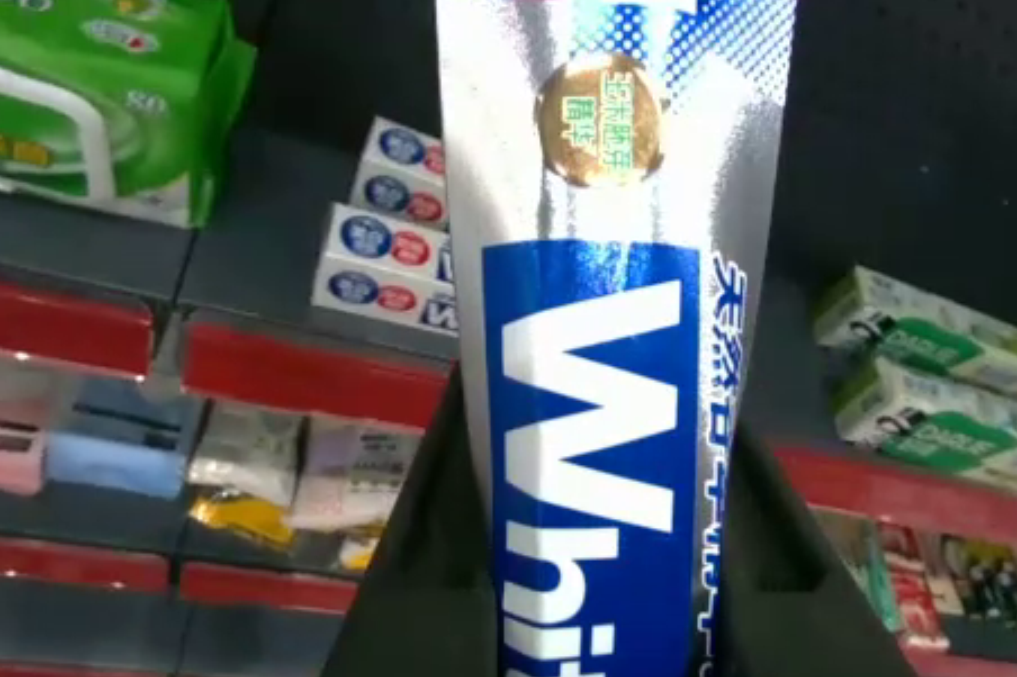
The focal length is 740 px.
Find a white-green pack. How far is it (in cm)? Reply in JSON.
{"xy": [55, 93], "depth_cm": 29.7}
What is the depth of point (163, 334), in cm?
36.9
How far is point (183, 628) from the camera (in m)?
1.03
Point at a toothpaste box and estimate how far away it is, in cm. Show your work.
Location: (383, 266)
Edges: (382, 318), (404, 224)
Size in the image = √((404 − 382)² + (318 − 224)²) = 97 px
Real size ≈ 5.0 cm
Depth = focal length × real size / size in the image = 740 × 5.0 / 97 = 38.1 cm
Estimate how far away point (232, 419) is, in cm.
73.8
